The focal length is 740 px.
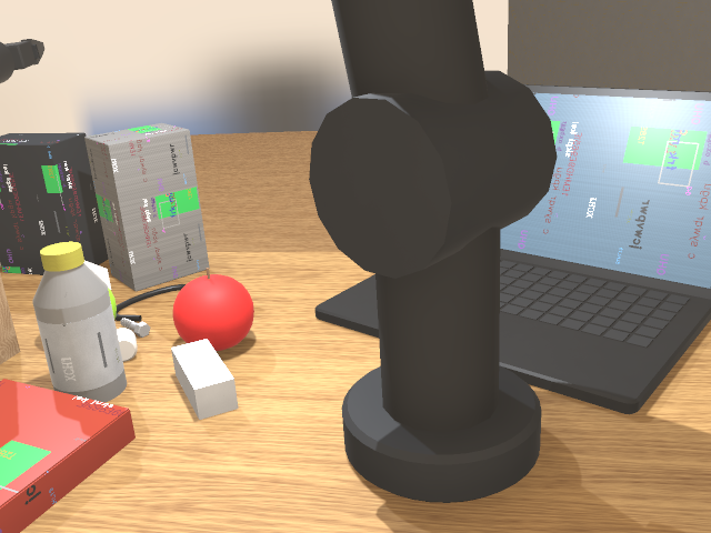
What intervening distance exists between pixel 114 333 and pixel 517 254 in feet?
1.364

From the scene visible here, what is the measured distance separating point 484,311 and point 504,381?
9.2cm

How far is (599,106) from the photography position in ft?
2.448

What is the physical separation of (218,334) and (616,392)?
319mm

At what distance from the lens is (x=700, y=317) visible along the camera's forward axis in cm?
63.6

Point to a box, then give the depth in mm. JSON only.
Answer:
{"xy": [148, 203], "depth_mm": 782}

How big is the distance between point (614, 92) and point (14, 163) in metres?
0.641

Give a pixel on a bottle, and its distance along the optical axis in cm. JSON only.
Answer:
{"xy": [78, 327], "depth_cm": 55.8}

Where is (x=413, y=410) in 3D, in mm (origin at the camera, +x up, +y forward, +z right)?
(-90, 462, 36)

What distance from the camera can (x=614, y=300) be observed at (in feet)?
2.214

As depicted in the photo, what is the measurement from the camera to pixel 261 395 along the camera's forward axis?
0.582 m

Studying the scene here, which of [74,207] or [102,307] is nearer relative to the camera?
[102,307]

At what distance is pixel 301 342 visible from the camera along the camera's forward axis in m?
0.663

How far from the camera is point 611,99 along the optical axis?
2.426 ft

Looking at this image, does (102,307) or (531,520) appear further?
(102,307)

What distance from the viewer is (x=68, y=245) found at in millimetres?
566

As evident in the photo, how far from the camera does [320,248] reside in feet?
9.647

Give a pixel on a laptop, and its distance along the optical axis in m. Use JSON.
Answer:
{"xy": [616, 241], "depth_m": 0.722}

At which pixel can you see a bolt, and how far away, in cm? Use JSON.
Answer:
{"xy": [137, 328], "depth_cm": 68.9}

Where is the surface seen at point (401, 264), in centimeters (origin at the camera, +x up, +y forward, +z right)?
(0.1, 40.6, 2.5)
